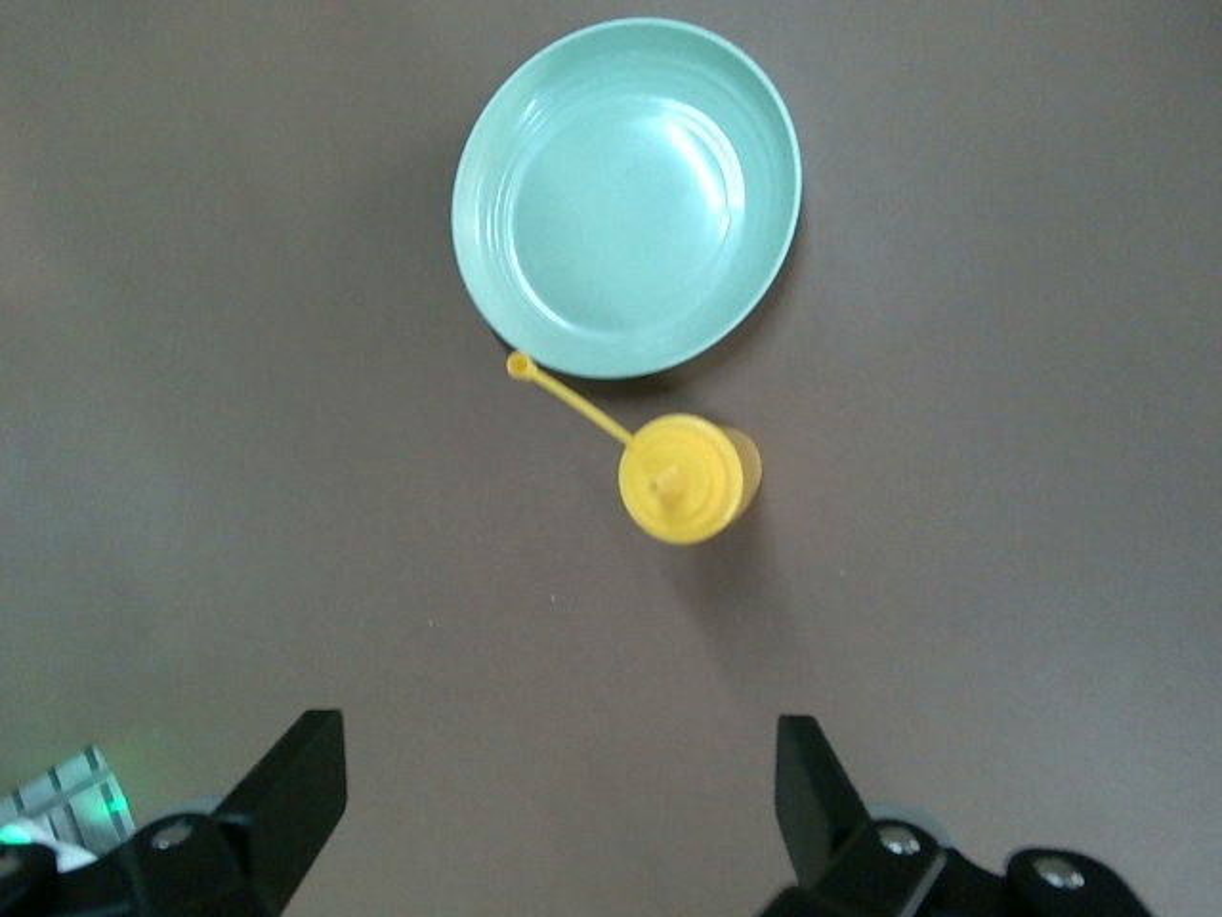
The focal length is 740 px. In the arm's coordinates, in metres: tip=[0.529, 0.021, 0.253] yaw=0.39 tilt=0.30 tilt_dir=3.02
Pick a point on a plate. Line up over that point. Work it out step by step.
Plate: pixel (631, 180)
Spot straight below the gripper: (714, 581)
Offset right in the image ≈ -0.042 m
Offset up in the image ≈ 0.228 m
Image right, in the arm's axes = (cos(yaw), sin(yaw)) = (cos(0.39), sin(0.39)) = (0.925, 0.380)
Image up, in the arm's axes = (-sin(yaw), cos(yaw)) = (-0.380, 0.925)
Move = offset right × image right + offset up × image up = -0.042 × (0.925, 0.380) + 0.228 × (-0.380, 0.925) = (-0.125, 0.195) m
Target = tip + move = (0.529, 0.021) + (-0.125, 0.195) = (0.404, 0.216) m
Distance to move = √((-0.125)² + 0.195²) = 0.232 m
Already lined up (within 0.02 m)? 0.232 ≥ 0.02, so no
